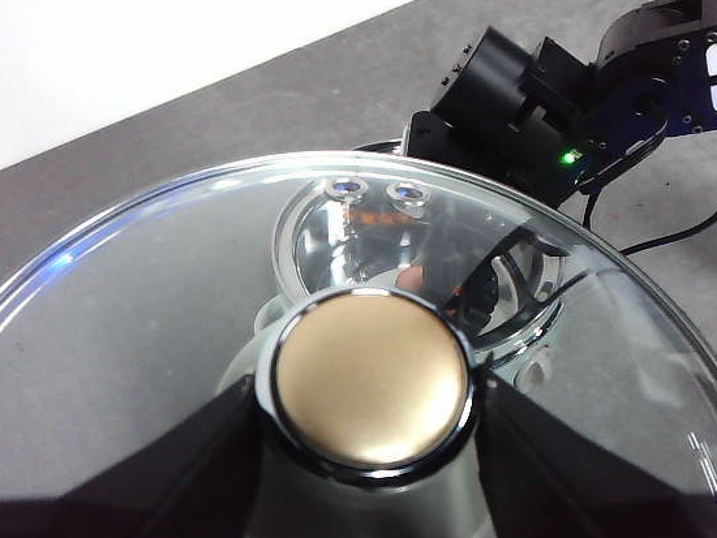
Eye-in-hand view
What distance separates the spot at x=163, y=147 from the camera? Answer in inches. 31.4
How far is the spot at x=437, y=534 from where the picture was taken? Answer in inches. 4.6
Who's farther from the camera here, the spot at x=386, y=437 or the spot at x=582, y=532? spot at x=386, y=437
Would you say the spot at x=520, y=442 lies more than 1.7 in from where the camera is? Yes.
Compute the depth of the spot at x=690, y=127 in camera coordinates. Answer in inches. 13.1
